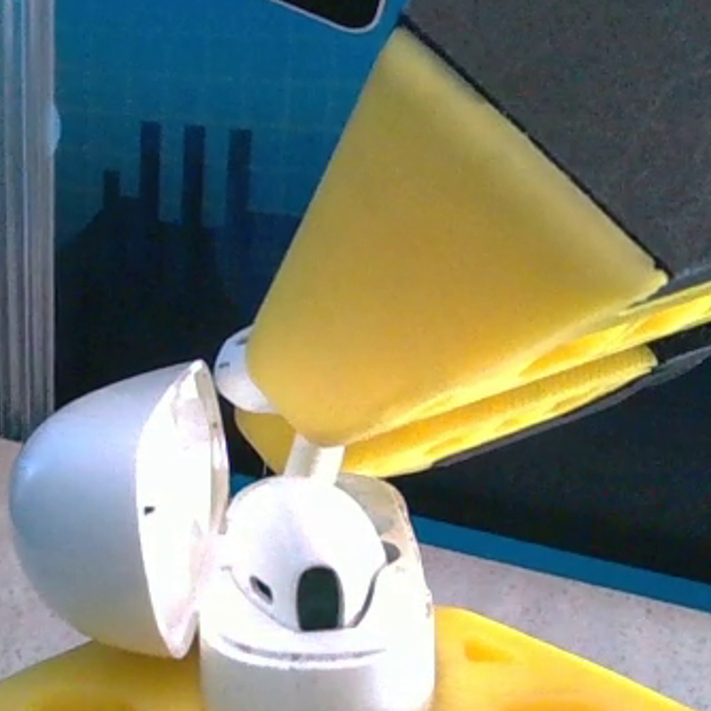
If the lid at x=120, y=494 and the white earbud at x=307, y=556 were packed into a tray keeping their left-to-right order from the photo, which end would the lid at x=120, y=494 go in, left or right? left
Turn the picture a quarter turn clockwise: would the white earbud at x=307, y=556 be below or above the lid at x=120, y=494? below
